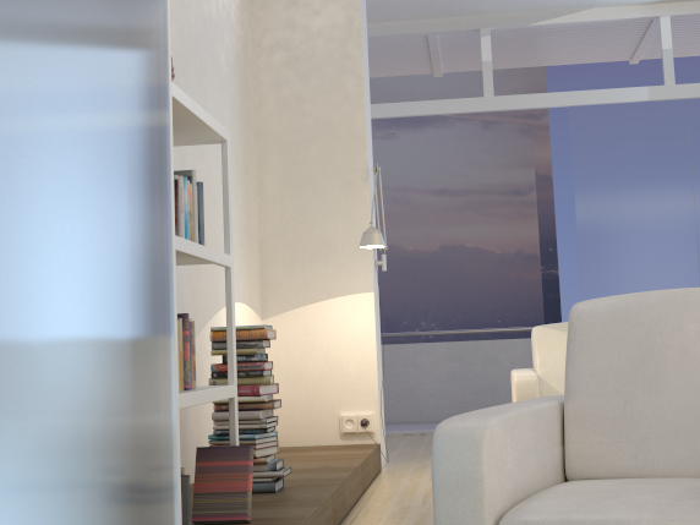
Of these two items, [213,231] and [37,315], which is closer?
[37,315]

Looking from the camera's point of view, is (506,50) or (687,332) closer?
(687,332)

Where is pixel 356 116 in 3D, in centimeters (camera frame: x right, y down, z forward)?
(4, -92, 683)

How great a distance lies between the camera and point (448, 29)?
9408 millimetres

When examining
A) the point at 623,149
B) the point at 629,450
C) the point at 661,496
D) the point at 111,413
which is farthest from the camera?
the point at 623,149

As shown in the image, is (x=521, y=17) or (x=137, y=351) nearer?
(x=137, y=351)

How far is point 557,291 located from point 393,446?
9.15 meters

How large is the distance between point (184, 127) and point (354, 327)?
10.5 ft

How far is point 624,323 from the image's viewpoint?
288 centimetres

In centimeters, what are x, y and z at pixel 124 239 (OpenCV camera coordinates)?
(-42, -4, 203)

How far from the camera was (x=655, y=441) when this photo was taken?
2720 millimetres

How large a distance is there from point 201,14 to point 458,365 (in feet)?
18.1

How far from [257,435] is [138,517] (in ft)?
8.27

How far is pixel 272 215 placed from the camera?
6.84 metres

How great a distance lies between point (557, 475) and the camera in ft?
9.21

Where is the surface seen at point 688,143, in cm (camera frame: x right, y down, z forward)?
(287, -101, 913)

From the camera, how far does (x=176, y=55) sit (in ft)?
16.6

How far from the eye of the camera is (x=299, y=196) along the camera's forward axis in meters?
6.83

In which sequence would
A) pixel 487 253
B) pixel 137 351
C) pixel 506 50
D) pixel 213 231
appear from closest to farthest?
pixel 137 351 → pixel 213 231 → pixel 506 50 → pixel 487 253

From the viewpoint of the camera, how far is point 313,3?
6.92 meters

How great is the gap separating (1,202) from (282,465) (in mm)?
3342

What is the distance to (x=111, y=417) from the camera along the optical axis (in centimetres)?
193

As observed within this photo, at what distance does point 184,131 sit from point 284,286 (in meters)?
3.09
